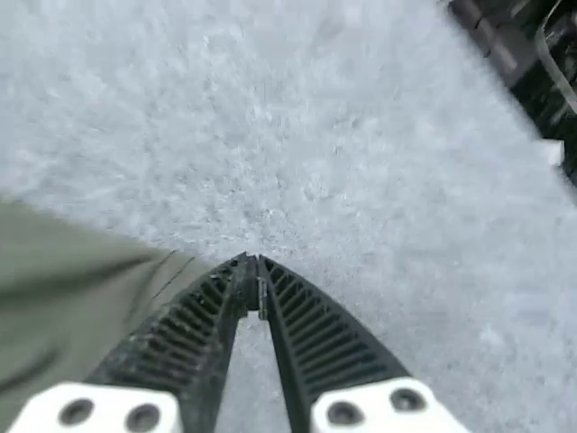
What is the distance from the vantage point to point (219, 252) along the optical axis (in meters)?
0.187

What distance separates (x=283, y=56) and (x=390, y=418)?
17.8cm

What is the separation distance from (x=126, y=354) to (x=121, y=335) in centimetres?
8.4

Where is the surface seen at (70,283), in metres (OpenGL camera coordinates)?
(-0.084, -0.028, -0.161)

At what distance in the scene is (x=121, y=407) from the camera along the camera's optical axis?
0.240 ft

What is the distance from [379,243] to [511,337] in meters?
0.099

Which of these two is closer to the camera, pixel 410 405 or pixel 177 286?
pixel 410 405

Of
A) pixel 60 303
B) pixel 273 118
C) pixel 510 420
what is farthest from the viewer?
pixel 510 420

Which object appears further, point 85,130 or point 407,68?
point 407,68

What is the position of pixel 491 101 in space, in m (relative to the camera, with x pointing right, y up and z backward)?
(0.124, 0.066, -0.246)

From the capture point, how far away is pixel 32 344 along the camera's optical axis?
6.27 inches

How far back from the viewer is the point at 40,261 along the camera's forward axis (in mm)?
163

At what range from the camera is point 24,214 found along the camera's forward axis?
16.5 cm

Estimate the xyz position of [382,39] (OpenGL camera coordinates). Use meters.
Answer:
(0.055, 0.095, -0.227)

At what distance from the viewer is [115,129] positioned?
0.588 ft

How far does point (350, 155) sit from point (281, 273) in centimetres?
10.4

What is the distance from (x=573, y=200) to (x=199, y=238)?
233 mm

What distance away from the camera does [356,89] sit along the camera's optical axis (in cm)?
21.8

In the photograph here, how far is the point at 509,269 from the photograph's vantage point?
0.780 feet

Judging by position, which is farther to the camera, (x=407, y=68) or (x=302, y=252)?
(x=407, y=68)

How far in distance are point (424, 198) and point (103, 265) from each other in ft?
0.536

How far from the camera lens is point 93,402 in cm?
7.4

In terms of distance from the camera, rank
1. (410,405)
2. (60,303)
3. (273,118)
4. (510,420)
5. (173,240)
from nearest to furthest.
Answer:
(410,405) → (60,303) → (173,240) → (273,118) → (510,420)
